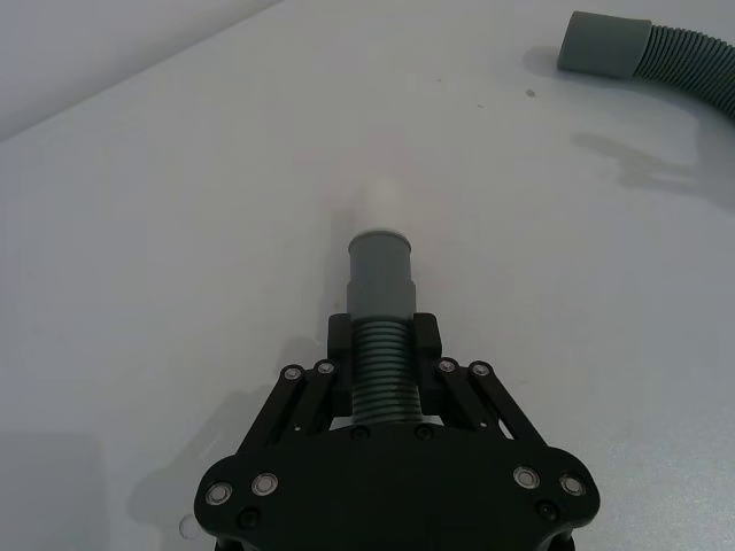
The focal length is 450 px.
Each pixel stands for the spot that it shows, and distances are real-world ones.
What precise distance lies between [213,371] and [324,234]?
6.9 centimetres

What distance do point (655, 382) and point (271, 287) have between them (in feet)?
0.472

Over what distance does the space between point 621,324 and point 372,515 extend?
0.130 metres

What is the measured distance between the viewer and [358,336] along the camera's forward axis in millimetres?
150

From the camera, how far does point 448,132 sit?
8.59 inches

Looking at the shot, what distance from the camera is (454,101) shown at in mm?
231

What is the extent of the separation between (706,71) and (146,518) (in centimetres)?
31.9

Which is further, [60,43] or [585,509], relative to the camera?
[60,43]

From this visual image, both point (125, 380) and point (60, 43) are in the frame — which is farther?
point (60, 43)

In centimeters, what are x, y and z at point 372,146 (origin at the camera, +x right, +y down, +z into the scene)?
(0.3, -6.1, 21.1)

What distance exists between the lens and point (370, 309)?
15.3 cm

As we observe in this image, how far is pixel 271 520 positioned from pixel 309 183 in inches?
5.64

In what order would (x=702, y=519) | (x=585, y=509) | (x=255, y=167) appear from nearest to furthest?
(x=585, y=509)
(x=702, y=519)
(x=255, y=167)

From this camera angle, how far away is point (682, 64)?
9.32 inches

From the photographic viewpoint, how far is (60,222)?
18.2 centimetres

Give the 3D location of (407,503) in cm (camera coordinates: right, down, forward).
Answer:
(0.8, 4.4, 8.8)

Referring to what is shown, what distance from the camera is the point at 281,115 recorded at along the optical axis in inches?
8.61

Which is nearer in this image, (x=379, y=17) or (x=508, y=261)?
(x=508, y=261)

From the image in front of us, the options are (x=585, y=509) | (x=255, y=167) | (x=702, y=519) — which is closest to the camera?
(x=585, y=509)

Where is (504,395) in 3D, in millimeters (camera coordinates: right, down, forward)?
(40, 34, 130)

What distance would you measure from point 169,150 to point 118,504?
0.144m

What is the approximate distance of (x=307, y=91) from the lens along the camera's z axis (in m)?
0.229

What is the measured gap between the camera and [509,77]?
0.247 meters
